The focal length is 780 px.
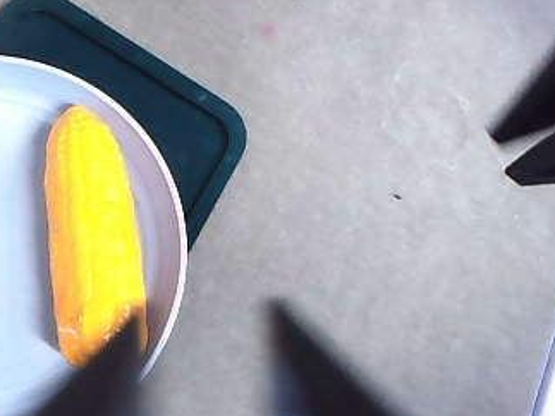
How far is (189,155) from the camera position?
46.1 centimetres

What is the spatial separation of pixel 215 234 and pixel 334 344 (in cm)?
9.3

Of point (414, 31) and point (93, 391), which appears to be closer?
point (93, 391)

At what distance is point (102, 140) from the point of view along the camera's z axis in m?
0.412

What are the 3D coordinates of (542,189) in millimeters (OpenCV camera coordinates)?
(178, -13, 550)

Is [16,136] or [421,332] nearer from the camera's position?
[16,136]

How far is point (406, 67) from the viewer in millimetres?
538

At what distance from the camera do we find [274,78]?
49.9 cm

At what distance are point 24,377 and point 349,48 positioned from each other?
29.2 centimetres

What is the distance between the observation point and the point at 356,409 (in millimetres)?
90

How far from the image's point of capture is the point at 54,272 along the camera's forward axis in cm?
39.5

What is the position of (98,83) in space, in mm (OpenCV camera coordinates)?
(-106, -74, 452)

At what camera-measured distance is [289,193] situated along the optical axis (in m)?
0.482

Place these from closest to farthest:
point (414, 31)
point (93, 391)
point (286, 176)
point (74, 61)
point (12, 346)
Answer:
1. point (93, 391)
2. point (12, 346)
3. point (74, 61)
4. point (286, 176)
5. point (414, 31)

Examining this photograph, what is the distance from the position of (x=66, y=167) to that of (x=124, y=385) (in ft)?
1.023

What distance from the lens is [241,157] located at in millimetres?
476

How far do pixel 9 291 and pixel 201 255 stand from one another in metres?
0.109

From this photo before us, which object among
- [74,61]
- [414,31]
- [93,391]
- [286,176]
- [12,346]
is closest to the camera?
[93,391]

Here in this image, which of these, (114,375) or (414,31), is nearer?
(114,375)

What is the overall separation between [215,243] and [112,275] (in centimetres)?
8.8

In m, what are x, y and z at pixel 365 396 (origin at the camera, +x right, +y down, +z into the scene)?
(0.010, 0.022, 0.095)

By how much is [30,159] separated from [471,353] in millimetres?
288

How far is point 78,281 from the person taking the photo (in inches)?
14.95
